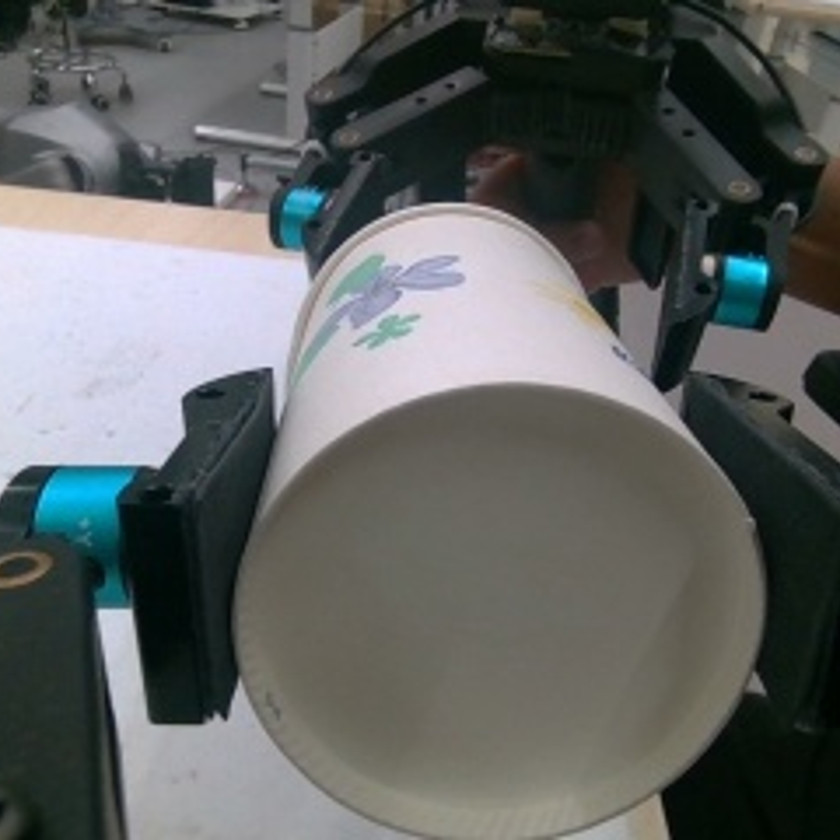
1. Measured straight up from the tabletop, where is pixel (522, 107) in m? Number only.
0.161
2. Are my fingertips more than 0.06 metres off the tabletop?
Yes.
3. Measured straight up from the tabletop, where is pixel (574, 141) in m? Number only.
0.155
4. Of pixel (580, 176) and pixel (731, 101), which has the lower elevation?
pixel (580, 176)
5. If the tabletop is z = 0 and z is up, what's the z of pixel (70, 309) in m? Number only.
0.000
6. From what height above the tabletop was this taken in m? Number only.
0.203
